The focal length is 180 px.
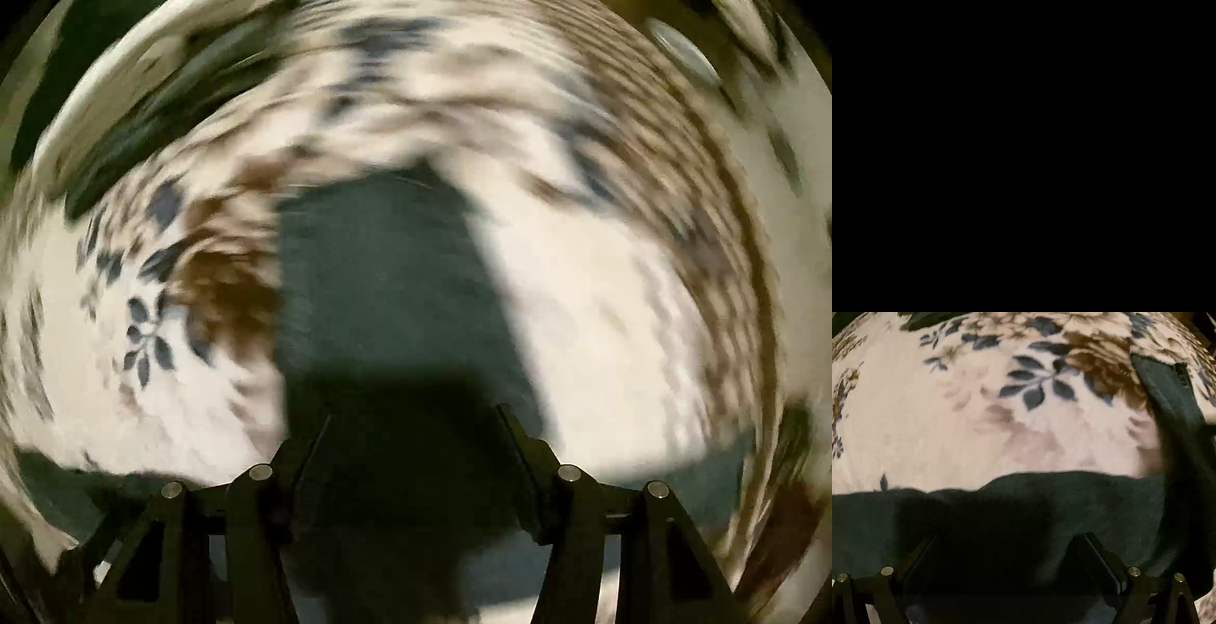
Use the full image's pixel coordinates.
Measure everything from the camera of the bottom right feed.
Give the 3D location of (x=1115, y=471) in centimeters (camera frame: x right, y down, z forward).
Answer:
(7.9, 0.2, 14.1)

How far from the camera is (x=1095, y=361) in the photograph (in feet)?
0.551

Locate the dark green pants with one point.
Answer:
[1038,517]

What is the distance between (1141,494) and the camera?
0.394 ft

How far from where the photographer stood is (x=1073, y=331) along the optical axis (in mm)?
180

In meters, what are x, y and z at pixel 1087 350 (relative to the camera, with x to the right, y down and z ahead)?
(0.076, -0.139, 0.172)

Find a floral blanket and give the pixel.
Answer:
(920, 422)

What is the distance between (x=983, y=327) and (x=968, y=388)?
11.5 cm

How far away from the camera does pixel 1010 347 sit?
0.173 meters

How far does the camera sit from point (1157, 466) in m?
0.143

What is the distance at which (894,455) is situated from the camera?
0.149 m

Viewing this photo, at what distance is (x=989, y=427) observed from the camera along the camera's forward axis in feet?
0.501

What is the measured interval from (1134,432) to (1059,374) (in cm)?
9.4

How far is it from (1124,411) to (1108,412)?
2.0cm

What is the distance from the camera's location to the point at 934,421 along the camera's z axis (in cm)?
15.6
